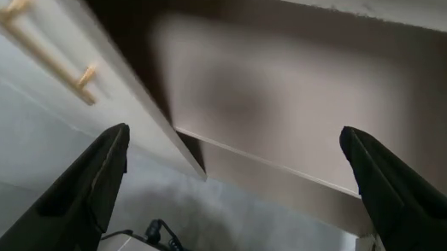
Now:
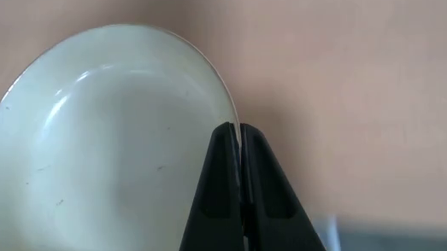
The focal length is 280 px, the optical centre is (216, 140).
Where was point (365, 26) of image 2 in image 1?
out of view
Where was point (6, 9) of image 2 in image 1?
out of view
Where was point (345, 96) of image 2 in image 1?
out of view
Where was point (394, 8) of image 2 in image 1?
out of view
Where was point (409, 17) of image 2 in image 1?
out of view
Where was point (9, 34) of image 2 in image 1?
out of view
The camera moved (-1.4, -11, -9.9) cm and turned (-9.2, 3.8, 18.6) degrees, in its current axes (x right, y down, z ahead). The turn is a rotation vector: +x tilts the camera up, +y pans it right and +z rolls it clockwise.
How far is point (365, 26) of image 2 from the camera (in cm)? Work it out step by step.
Same point in image 1: out of view, so can't triangulate
Estimated depth ≈ 17.6 cm
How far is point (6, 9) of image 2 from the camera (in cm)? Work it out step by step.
Same point in image 1: out of view, so can't triangulate
Estimated depth ≈ 22.4 cm
